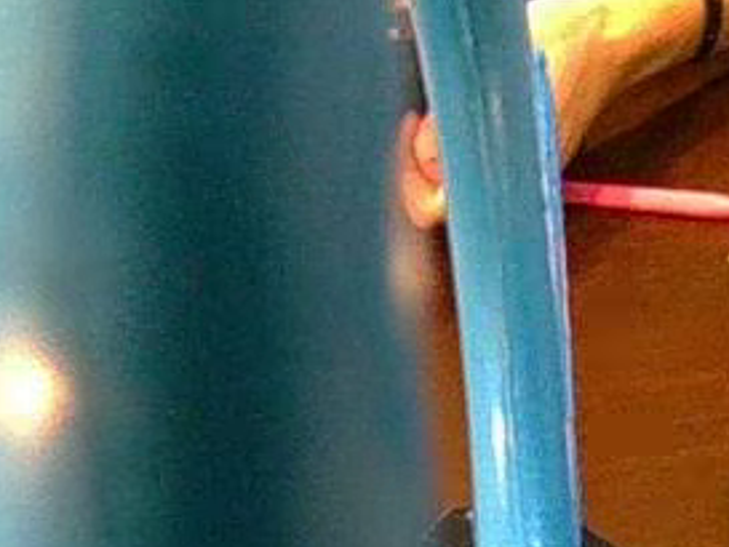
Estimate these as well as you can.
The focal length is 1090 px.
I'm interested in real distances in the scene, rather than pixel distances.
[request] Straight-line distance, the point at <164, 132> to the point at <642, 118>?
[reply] approximately 47.5 cm
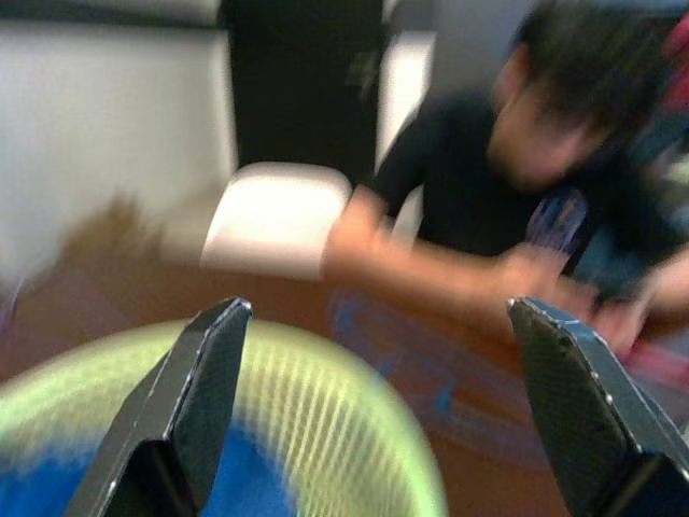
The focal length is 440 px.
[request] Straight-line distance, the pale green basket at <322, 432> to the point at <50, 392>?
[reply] approximately 20.7 cm
